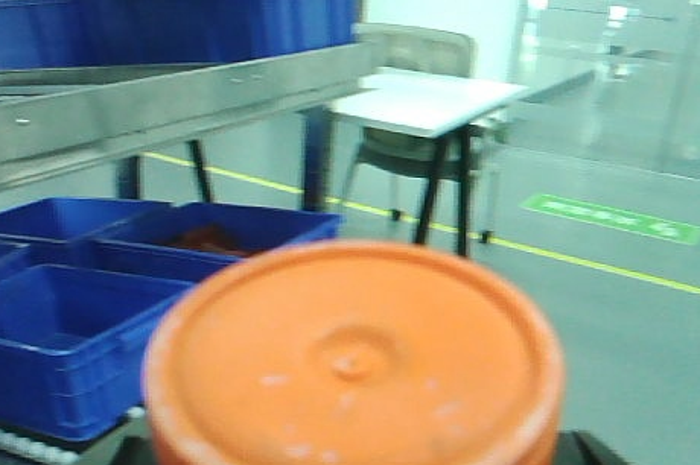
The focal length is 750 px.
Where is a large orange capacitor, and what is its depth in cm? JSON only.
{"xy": [355, 456], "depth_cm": 7.3}
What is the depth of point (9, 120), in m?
0.87
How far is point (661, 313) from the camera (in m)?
3.60
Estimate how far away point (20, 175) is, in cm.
88.9
